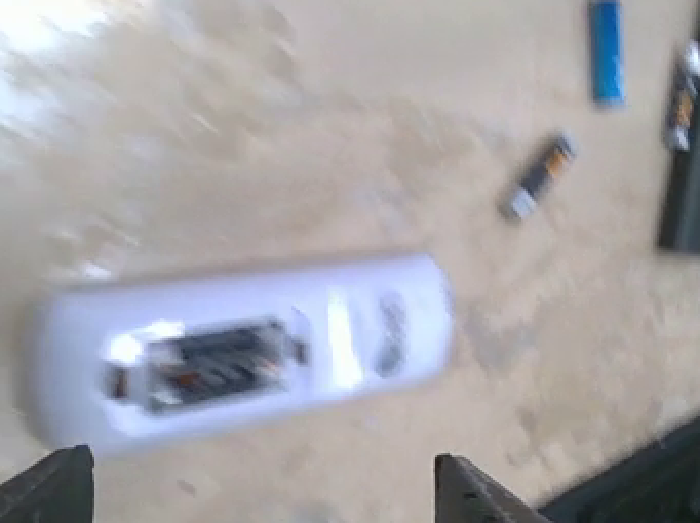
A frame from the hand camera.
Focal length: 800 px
To bring the blue battery @ (604, 7) within the gripper's grasp, should the gripper travel toward the camera image's right side?
yes
If the two vertical halves of the frame changed places, would the dark battery @ (559, 154) be found to the right of the centre line?
no
In top-left-origin pixel coordinates, is the y of the blue battery @ (604, 7) minus the y of the dark battery @ (559, 154) positive or negative?
negative
Someone directly in front of the camera, looking back at it, wants to face the dark battery @ (559, 154). Should they turn left or right?
left
If this image is rotated 90 degrees counterclockwise, would the blue battery @ (604, 7) end up below or above the gripper?
above
